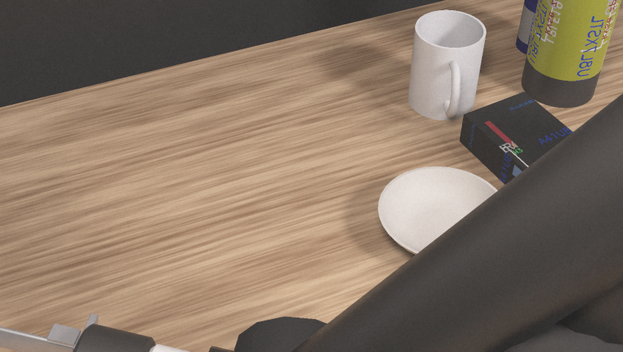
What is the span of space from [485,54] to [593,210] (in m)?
0.70

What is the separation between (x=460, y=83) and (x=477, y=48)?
50 mm

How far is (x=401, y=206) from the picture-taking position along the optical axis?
87.0 centimetres

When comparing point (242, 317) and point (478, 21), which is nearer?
point (242, 317)

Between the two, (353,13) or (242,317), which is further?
(353,13)

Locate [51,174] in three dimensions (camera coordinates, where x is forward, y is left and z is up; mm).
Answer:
(919, 282, 2)

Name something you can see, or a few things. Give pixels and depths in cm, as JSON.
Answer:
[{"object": "mug", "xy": [445, 64], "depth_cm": 93.5}]

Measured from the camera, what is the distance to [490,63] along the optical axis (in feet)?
3.52

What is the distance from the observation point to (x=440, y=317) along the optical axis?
48.1cm

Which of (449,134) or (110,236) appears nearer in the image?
(110,236)

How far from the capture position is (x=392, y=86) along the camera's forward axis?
3.398 ft

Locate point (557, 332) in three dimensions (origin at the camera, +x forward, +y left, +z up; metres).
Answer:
(0.479, -0.139, -0.089)

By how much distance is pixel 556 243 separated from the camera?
433 millimetres

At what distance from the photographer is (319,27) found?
1221mm

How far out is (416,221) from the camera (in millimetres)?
864

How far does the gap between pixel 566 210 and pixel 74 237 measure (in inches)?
22.17

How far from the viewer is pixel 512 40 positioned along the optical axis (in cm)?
111.0
